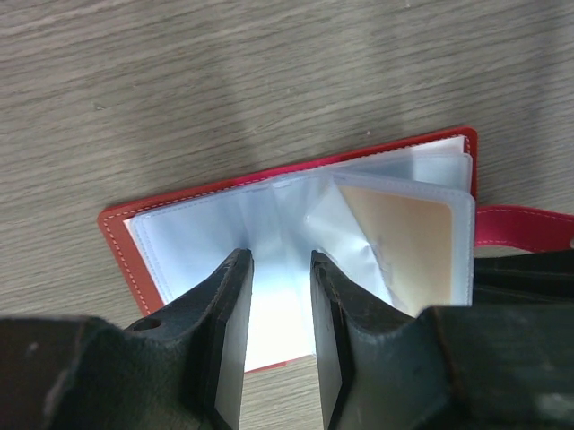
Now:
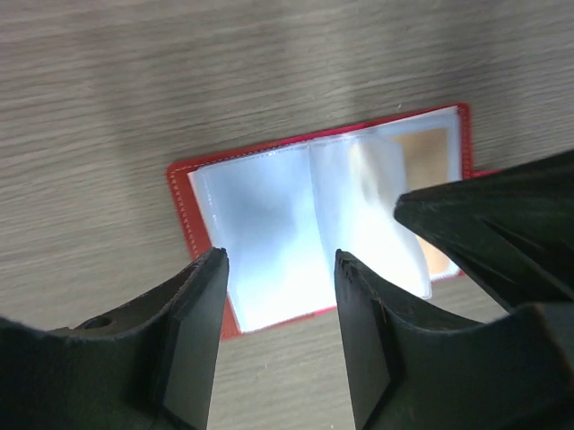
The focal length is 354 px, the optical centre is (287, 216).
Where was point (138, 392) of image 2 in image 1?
on the gripper
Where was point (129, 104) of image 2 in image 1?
[30, 156]
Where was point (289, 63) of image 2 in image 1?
[220, 92]
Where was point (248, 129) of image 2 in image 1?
[180, 174]
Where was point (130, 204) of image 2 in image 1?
[56, 264]
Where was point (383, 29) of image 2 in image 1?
[340, 38]
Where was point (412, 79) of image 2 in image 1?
[383, 99]
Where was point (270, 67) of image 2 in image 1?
[196, 99]
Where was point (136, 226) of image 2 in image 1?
[67, 285]
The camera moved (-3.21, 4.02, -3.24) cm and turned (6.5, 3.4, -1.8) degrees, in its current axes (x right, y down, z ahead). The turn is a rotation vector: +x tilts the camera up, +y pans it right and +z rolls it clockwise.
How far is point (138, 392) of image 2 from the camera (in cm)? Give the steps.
In image 1: it moves with the camera, so can't triangulate
Depth ≈ 6.2 cm
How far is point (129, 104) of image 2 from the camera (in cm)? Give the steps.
In image 1: (30, 156)
Lens distortion: small
With the camera's turn undone = (30, 156) rotated by (-6.5, -3.4, 1.8) degrees = (2, 186)
Parallax in x = 2 - 129 = -127 px
Pixels from centre = 2 - 287 = -285 px
Depth = (focal length · move right - pixels from centre · move ahead) / parallax = (354 · (-3.21) - (-285) · (-3.24)) / (-127) = (-1136.34 - 923.4) / (-127) = -2059.74 / (-127) = 16.2 cm
